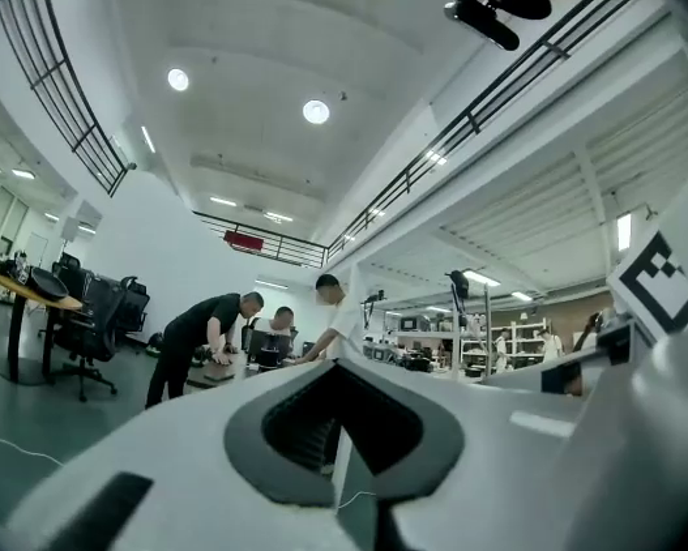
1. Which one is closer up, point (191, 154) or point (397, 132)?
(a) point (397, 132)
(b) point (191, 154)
a
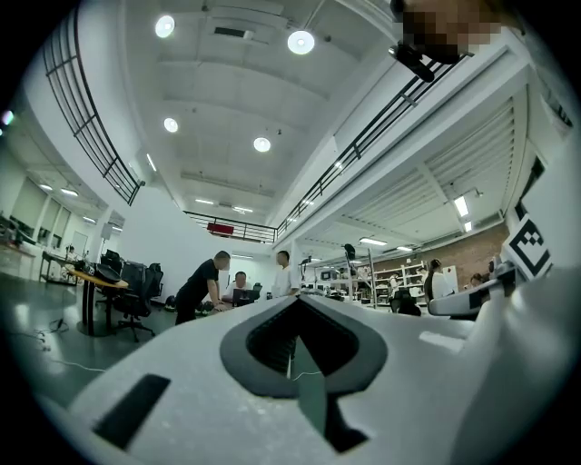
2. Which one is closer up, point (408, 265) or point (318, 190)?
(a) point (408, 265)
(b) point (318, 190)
b
